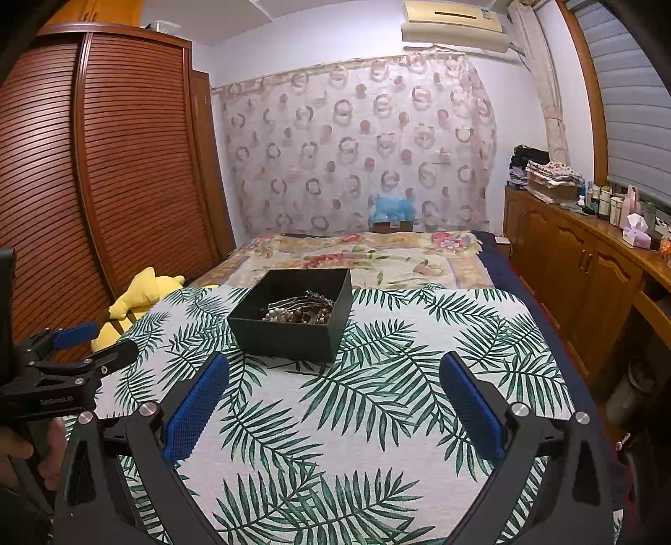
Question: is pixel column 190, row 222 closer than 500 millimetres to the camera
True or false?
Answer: false

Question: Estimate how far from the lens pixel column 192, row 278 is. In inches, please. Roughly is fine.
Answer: 48 inches

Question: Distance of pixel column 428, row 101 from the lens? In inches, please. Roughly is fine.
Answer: 61 inches

